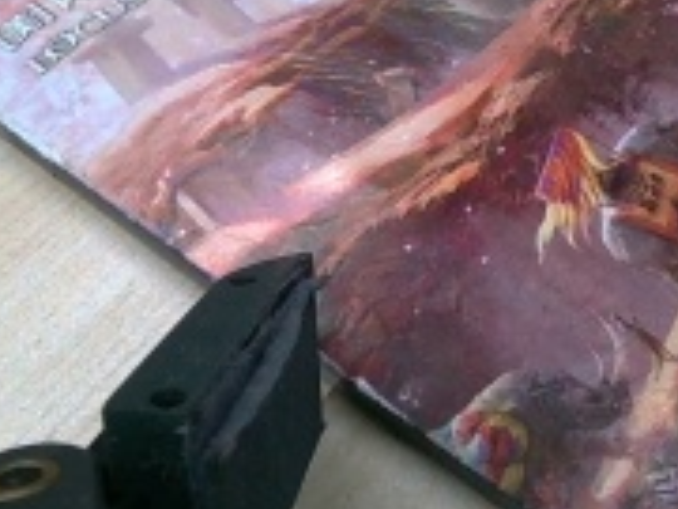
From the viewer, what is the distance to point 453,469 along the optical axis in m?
0.105

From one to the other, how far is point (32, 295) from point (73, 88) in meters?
0.036

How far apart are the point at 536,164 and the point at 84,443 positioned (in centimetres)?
7.3

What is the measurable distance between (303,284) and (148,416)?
2.8 cm

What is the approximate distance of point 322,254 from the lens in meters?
0.118

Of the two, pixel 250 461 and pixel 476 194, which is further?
pixel 476 194

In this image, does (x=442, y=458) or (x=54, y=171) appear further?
(x=54, y=171)

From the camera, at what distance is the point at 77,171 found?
133mm

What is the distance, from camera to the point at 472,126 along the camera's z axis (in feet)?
0.414

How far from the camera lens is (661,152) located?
0.122m

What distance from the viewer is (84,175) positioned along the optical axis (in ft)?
0.434

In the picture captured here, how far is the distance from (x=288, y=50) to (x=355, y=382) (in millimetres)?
58

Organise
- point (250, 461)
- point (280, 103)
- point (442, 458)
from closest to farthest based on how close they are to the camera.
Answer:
1. point (250, 461)
2. point (442, 458)
3. point (280, 103)

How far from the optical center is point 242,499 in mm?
73

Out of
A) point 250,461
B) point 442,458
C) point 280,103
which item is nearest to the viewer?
point 250,461

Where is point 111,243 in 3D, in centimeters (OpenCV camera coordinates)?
(-3.2, -0.2, 12.9)

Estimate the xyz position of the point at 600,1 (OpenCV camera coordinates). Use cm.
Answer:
(4.6, -4.4, 13.9)

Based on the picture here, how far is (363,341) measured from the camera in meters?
0.111

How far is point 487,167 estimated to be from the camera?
0.122 m

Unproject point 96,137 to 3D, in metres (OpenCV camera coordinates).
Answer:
(-0.036, -0.018, 0.135)

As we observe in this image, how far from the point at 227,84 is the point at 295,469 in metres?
0.070

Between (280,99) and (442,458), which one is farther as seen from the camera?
(280,99)
